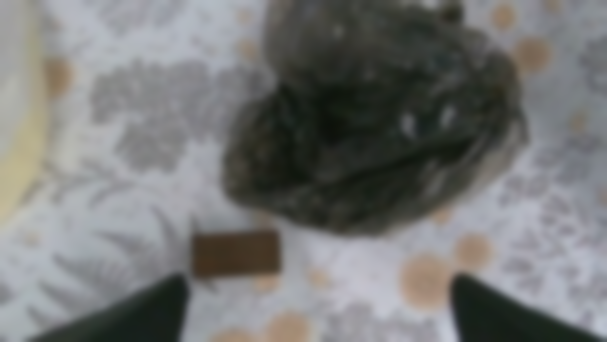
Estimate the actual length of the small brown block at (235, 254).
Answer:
5.9 cm
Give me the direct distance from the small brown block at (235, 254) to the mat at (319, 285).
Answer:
6.3 cm
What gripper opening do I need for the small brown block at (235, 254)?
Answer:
3.0 cm
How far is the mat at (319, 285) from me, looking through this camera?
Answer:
31.6 cm
